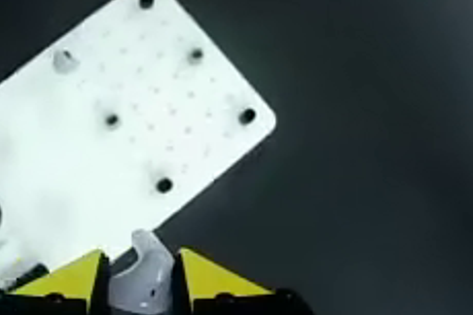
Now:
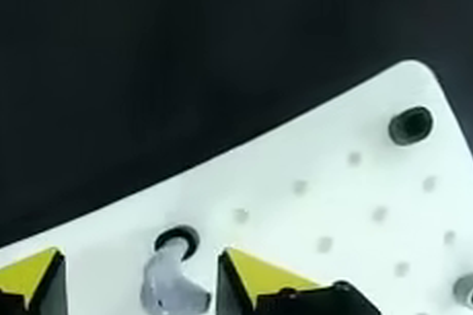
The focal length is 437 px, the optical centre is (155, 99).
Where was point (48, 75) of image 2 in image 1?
out of view
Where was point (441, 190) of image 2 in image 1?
[171, 21]
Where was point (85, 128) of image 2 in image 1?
[19, 31]
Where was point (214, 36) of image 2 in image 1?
out of view
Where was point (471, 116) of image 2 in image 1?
out of view
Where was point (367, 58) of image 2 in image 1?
out of view
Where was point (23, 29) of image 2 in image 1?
out of view
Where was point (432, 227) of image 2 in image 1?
[171, 35]
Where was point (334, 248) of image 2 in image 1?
[129, 49]
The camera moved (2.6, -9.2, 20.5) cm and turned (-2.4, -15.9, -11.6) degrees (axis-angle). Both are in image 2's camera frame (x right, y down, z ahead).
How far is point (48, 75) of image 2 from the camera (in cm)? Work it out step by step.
Same point in image 1: out of view, so can't triangulate
Depth ≈ 16.1 cm
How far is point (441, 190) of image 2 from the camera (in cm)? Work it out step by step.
Same point in image 1: (171, 21)
Lens distortion: too large to triangulate
Depth ≈ 11.8 cm
